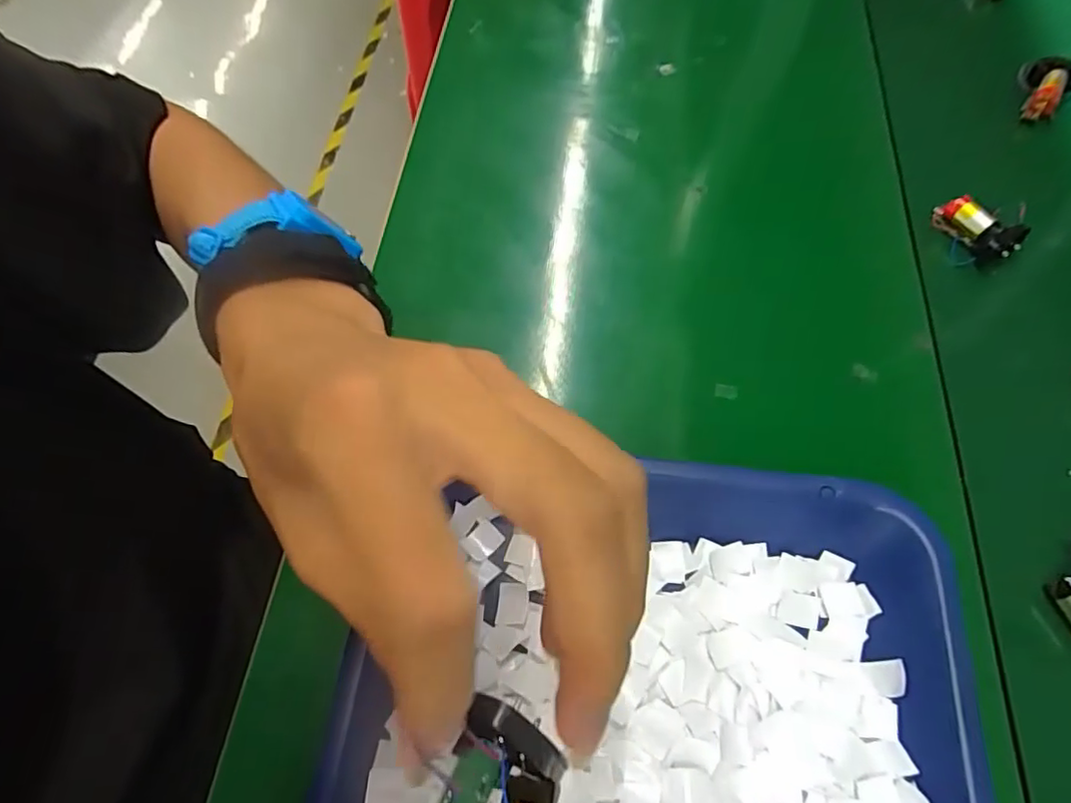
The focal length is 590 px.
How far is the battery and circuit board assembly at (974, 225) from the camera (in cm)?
36.9
